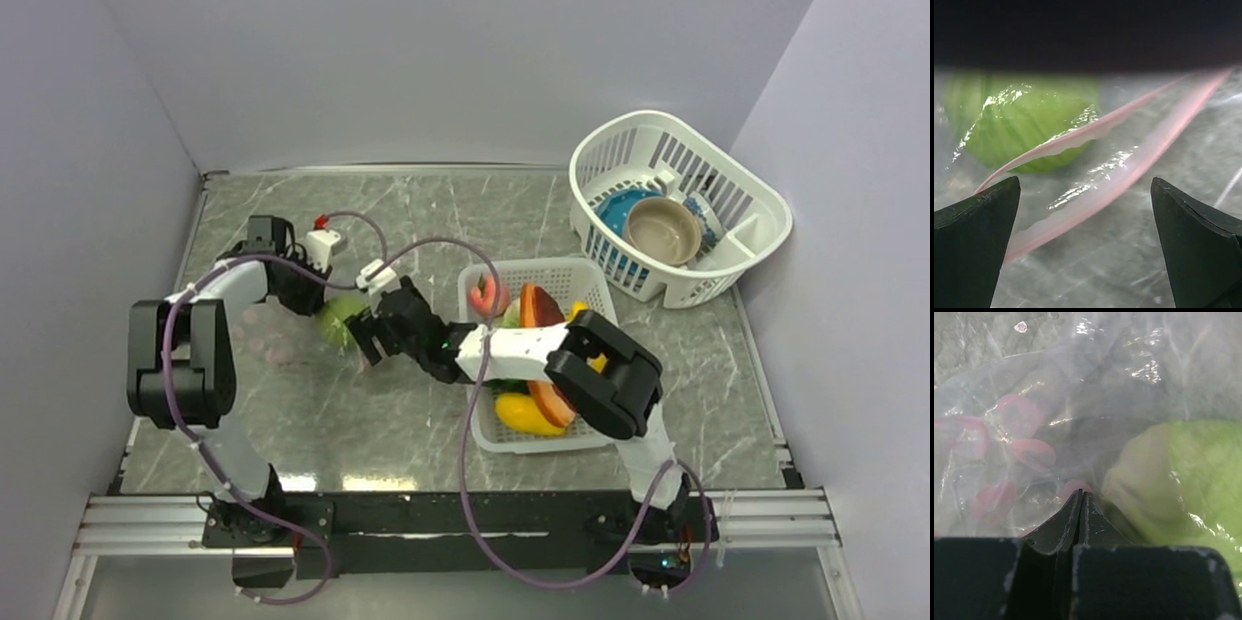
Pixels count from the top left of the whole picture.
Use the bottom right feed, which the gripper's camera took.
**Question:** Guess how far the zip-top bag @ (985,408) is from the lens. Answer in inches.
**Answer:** 6

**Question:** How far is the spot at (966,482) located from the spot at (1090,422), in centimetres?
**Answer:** 9

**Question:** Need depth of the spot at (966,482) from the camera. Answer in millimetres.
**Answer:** 171

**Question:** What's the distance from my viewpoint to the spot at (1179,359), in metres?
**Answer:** 0.15

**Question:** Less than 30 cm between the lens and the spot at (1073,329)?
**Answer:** Yes.

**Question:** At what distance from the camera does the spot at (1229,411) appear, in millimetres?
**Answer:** 165

